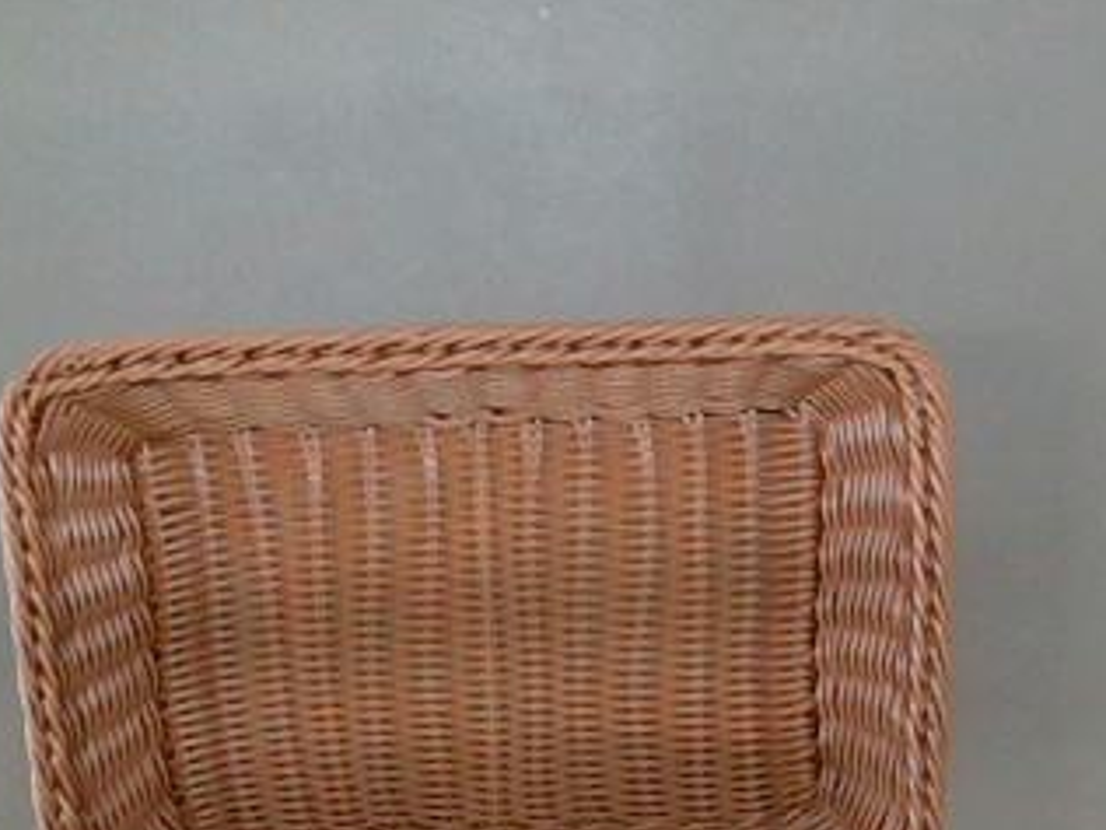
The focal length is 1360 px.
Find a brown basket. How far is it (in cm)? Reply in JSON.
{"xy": [463, 646], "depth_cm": 55.7}
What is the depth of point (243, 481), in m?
0.54
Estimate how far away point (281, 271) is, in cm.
52.9
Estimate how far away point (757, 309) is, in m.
0.54
